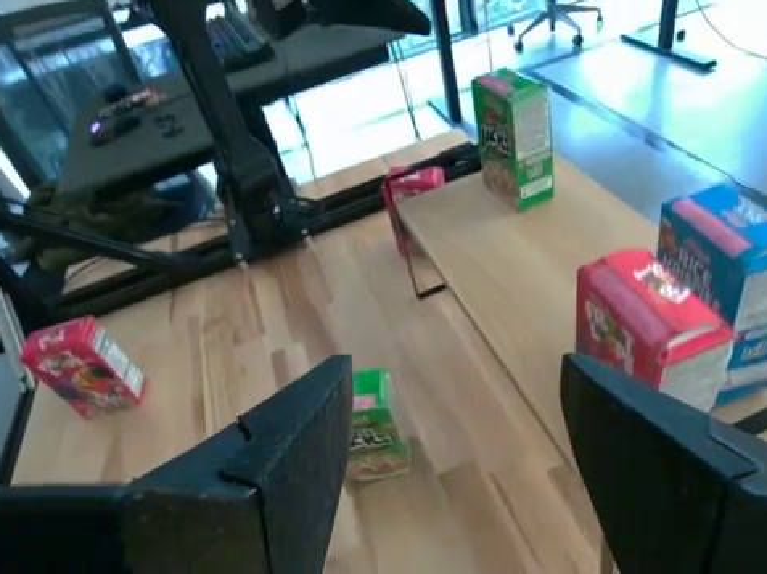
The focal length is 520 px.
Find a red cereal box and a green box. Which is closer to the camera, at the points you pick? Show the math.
Red cereal box: at (397, 185), depth: about 68.1 cm
Green box: at (508, 97), depth: about 46.2 cm
Comparison: 46.2 < 68.1
Answer: green box
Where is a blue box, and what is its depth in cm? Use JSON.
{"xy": [734, 253], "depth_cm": 26.4}
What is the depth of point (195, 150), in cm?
106.9
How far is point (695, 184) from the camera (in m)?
2.185
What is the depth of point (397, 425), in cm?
47.5
